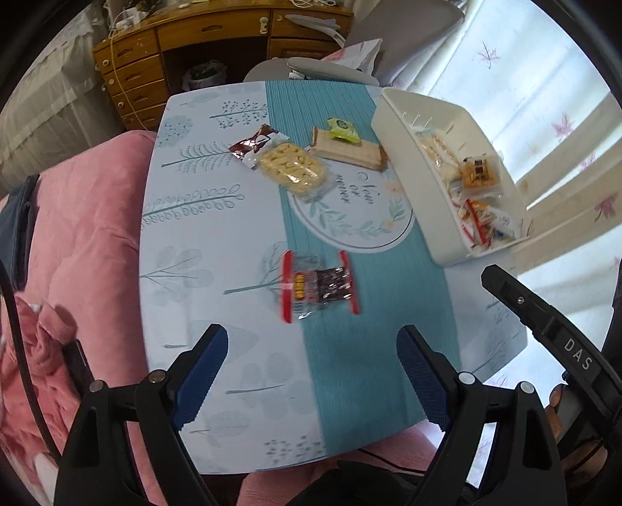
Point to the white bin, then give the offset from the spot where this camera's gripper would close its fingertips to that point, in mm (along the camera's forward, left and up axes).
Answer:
[418, 171], offset (178, -160, 172)

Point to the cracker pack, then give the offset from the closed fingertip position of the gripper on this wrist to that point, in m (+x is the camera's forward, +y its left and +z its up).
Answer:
(291, 167), offset (0.176, 0.024, 0.165)

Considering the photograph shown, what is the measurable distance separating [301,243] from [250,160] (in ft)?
0.484

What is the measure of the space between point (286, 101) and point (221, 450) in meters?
0.578

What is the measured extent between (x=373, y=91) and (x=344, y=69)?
0.310 ft

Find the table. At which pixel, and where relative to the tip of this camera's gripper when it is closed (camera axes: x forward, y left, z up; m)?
[217, 241], offset (0.161, 0.118, 0.064)

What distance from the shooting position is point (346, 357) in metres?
0.278

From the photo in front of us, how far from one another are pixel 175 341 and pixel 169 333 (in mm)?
12

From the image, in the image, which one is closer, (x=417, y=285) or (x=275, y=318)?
(x=275, y=318)

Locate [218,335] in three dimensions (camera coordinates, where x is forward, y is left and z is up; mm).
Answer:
(104, 43, -33)

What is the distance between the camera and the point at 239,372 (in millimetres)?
252

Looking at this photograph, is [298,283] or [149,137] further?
[149,137]

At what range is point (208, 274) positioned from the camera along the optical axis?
0.913 ft

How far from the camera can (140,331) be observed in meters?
0.394

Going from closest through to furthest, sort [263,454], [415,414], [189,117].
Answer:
[263,454] < [415,414] < [189,117]

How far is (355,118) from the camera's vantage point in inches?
15.79

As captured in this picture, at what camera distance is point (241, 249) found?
0.294m

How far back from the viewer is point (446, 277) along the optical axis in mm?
334

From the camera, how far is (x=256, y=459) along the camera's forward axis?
221mm

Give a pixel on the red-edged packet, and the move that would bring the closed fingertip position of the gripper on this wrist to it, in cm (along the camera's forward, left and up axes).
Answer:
(320, 286), offset (15.3, -1.4, 0.9)

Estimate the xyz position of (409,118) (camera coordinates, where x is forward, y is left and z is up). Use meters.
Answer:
(0.403, -0.210, 0.305)
